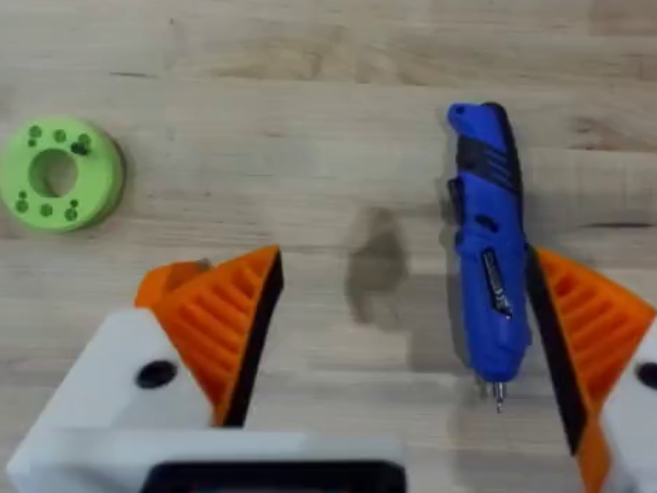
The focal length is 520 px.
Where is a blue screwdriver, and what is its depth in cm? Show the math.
Pixel: (486, 186)
Opposite edges: (479, 104), (499, 410)
Size in the image = √((499 − 479)² + (410 − 104)²) = 307 px
Actual size ≈ 23.5 cm
Depth = focal length × actual size / size in the image = 520 × 23.5 / 307 = 39.8 cm
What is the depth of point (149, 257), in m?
0.418
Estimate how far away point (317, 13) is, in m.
0.421
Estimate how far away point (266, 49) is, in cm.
42.0
